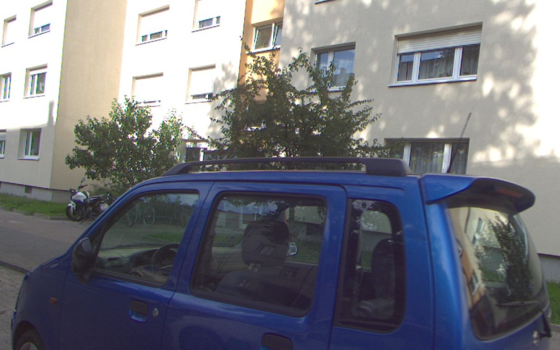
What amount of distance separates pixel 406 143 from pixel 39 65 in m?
18.8

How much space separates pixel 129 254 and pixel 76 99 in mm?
20565

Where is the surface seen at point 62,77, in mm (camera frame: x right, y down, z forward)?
(-9076, -3889, 21129)

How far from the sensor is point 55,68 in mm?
21519

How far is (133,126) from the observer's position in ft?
56.3

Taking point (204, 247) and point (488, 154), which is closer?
point (204, 247)

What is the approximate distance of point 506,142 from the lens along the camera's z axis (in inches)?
395

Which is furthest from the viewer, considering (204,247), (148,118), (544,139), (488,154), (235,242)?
(148,118)

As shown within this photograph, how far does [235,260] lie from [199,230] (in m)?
1.33

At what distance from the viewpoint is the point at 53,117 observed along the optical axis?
69.5ft

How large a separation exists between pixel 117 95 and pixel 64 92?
226 cm

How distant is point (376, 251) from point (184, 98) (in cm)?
1827

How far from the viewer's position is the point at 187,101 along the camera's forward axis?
19166mm

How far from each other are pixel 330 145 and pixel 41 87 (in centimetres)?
1928

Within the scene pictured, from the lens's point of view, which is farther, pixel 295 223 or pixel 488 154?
pixel 488 154

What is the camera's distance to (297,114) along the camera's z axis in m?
9.99

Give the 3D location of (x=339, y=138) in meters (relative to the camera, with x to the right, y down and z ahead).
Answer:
(1.20, -0.70, 9.08)

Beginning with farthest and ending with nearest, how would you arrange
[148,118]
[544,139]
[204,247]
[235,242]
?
1. [148,118]
2. [544,139]
3. [235,242]
4. [204,247]

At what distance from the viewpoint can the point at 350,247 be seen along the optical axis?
1564mm

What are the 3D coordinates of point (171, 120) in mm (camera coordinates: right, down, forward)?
(-4331, -2077, 19540)

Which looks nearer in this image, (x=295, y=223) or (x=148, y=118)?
(x=295, y=223)

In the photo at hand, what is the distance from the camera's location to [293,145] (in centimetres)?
1054

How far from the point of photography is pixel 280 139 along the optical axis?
10.6m
